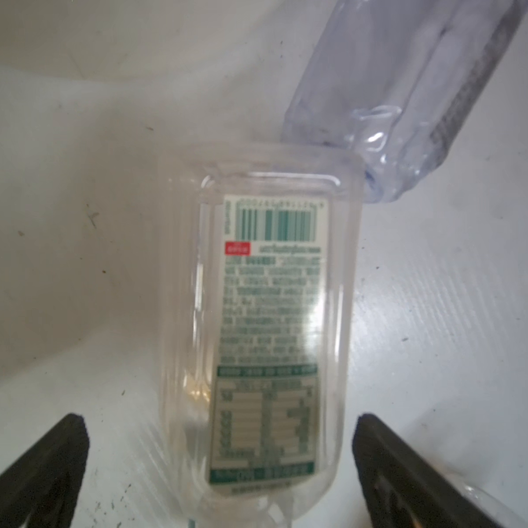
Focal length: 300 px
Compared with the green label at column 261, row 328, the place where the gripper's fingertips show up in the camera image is lower.
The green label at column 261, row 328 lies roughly 4.3 cm from the fingertips.
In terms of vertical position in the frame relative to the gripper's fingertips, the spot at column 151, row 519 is further down.
